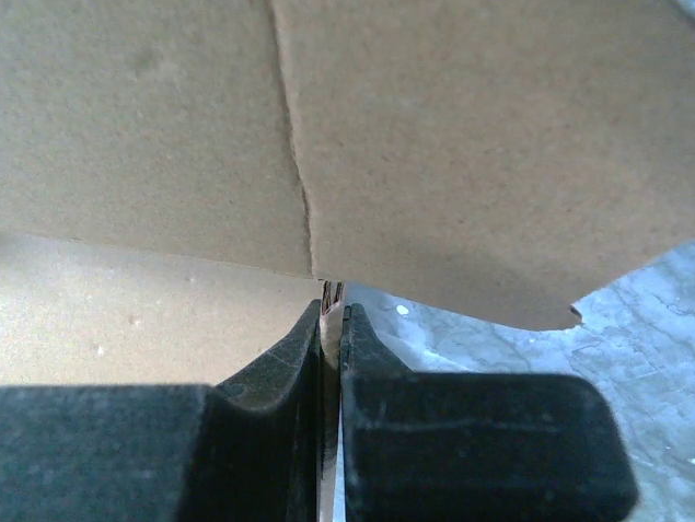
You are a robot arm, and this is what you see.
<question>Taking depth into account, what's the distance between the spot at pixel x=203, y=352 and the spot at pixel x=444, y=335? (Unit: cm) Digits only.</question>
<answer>9.7</answer>
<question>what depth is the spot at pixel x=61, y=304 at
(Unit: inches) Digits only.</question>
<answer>6.9</answer>
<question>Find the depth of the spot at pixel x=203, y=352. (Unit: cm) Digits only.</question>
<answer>17.4</answer>
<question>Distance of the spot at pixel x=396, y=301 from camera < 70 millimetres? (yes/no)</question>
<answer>No</answer>
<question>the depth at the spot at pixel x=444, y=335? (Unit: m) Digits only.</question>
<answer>0.167</answer>
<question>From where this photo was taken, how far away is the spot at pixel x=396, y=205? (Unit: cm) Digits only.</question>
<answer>10.6</answer>
